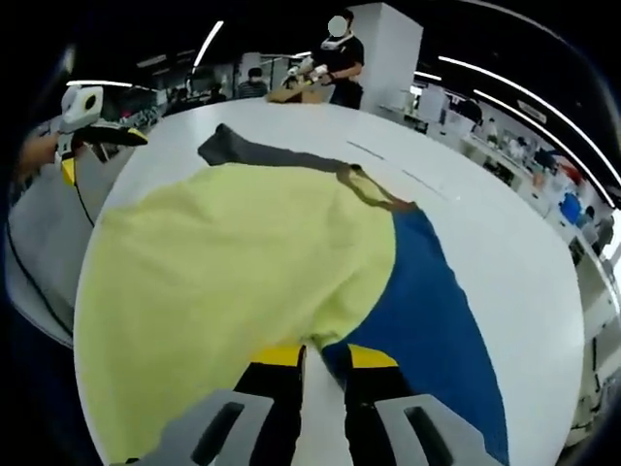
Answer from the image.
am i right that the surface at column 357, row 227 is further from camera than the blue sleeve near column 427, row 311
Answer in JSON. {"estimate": true}
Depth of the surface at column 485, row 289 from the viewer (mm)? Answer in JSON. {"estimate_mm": 175}
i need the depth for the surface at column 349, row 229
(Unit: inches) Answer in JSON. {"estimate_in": 8.0}
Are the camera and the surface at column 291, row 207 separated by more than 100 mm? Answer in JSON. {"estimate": true}
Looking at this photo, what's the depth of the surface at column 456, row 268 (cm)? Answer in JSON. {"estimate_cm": 19.3}
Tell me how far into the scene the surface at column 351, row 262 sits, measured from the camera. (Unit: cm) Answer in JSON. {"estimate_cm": 16.9}
